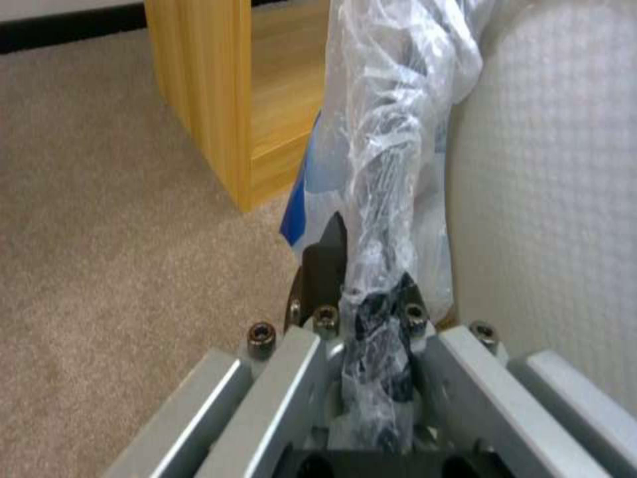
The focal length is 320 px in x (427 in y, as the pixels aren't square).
What depth would a depth sensor at the camera report for pixel (186, 201)?
a: 602mm
b: 294mm
a
Tell me the distance from the viewpoint to pixel (137, 191).
a: 368mm
b: 595mm
b
From this vantage point, how far off is pixel (304, 175)?
a: 294mm
b: 162mm
b
